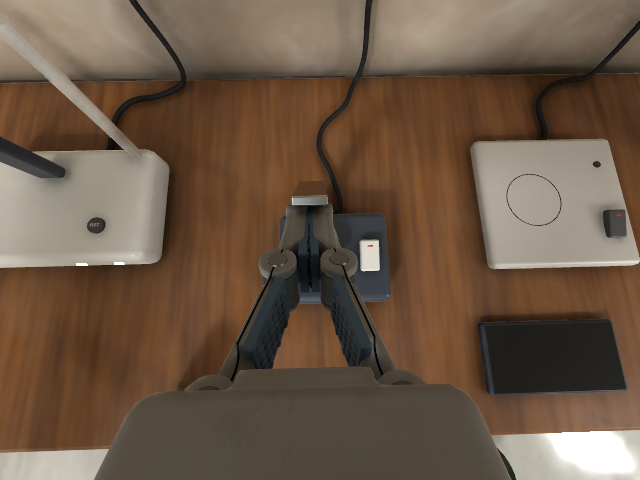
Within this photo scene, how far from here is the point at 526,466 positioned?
96.5 centimetres

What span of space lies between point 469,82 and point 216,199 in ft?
1.16

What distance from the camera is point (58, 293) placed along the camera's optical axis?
0.28 meters

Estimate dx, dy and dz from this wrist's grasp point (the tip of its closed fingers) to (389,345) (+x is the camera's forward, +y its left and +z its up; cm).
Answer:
(13.3, -7.8, -11.4)

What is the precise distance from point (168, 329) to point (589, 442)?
154.1 centimetres

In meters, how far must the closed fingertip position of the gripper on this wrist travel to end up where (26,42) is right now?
0.20

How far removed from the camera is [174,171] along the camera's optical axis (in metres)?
0.31

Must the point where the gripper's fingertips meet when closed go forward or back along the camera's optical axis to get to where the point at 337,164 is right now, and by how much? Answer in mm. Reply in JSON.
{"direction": "forward", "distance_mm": 173}

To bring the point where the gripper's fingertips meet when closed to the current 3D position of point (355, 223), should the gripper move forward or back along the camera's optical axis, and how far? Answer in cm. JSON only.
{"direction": "forward", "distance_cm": 12.3}

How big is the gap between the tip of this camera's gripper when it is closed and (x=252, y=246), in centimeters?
16.8

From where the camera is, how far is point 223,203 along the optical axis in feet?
0.98

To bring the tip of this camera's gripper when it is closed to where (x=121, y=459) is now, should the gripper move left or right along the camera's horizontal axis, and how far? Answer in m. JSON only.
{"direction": "left", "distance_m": 0.028}

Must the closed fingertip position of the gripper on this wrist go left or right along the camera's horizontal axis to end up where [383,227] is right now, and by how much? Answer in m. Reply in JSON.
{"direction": "right", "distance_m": 0.069}

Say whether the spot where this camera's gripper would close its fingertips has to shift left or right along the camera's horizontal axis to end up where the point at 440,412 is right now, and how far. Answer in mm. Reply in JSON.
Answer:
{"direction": "right", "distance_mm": 28}

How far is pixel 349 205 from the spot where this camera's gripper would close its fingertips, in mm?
172

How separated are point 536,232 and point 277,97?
1.112 ft

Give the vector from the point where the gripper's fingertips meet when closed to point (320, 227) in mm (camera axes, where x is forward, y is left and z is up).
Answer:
(-18, -6, 3)

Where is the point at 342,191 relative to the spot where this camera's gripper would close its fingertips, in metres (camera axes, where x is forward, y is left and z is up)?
(0.166, -0.032, 0.054)

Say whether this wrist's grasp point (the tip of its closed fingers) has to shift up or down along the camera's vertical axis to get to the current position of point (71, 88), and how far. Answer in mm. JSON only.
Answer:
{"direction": "up", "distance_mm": 104}

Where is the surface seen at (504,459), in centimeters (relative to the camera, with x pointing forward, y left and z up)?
(72.3, -51.7, -61.5)
